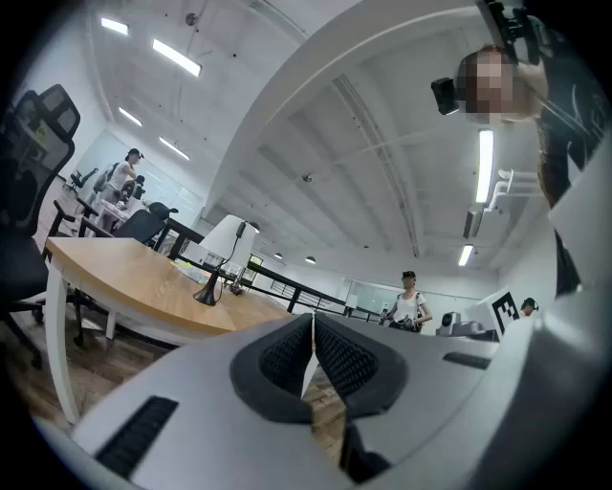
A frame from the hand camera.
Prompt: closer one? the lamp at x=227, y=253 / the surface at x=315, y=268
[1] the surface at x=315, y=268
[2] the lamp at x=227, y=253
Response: 2

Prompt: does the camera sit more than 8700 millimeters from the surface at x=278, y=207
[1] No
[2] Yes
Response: 1

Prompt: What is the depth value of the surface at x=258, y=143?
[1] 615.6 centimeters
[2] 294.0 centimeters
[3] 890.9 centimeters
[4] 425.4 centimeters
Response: 2

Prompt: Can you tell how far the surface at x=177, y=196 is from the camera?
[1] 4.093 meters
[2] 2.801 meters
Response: 1

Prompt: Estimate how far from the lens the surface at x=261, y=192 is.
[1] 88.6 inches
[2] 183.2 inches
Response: 2

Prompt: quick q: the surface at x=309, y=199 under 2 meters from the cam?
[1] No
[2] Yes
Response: 1

